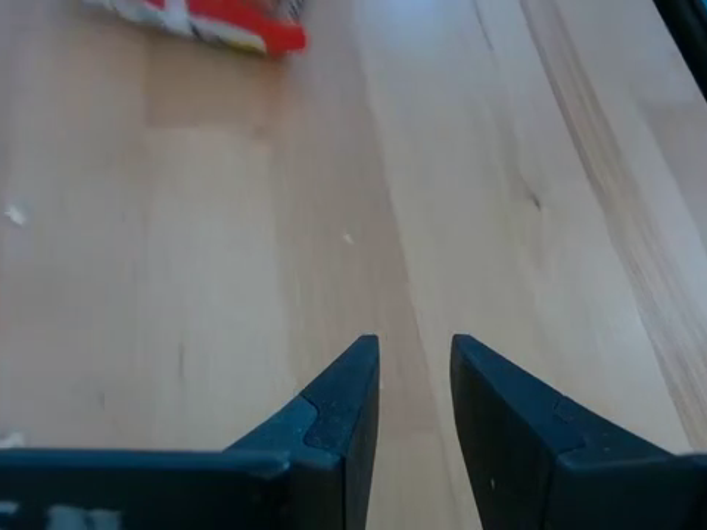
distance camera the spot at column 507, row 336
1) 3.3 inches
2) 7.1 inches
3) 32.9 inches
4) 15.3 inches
2) 7.1 inches

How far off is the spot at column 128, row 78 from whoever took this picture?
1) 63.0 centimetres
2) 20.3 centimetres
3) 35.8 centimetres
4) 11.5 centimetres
2) 20.3 centimetres

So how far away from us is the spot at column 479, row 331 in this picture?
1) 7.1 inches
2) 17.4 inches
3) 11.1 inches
1) 7.1 inches

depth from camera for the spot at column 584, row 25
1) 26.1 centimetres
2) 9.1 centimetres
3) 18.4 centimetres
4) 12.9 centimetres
1) 26.1 centimetres

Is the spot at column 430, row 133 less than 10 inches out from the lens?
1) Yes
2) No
1) Yes

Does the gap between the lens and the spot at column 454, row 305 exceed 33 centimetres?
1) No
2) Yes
1) No

